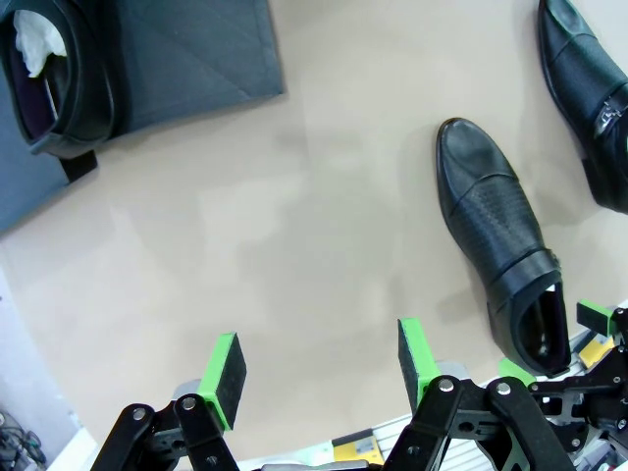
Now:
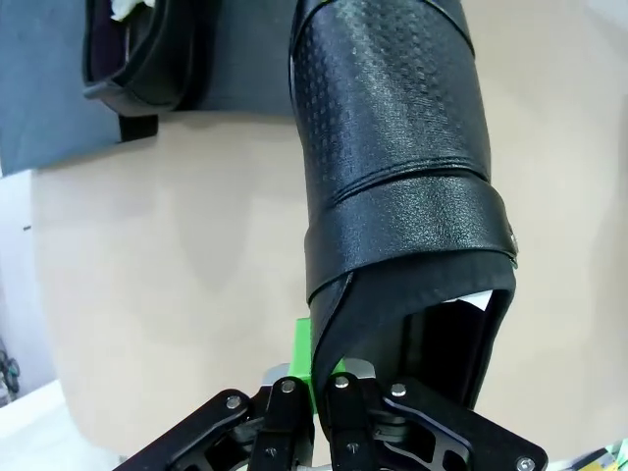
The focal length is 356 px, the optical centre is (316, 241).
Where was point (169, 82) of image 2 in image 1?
[98, 117]
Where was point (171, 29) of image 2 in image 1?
[87, 71]
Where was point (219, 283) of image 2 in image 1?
[194, 278]
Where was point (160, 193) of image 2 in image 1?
[117, 217]
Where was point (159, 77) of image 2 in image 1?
[89, 115]
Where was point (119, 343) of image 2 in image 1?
[125, 366]
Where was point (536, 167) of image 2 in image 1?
[443, 89]
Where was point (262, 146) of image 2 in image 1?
[194, 145]
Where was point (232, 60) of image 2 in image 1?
[145, 79]
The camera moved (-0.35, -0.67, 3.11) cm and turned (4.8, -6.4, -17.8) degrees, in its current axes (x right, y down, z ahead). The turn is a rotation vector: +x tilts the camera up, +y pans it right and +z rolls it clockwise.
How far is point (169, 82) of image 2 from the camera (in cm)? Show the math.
Match in image 1: (98, 117)
Lens distortion: too large to triangulate
Depth: about 21.2 cm
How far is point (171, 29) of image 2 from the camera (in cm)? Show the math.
Match in image 1: (87, 71)
Lens distortion: too large to triangulate
Depth: about 18.5 cm
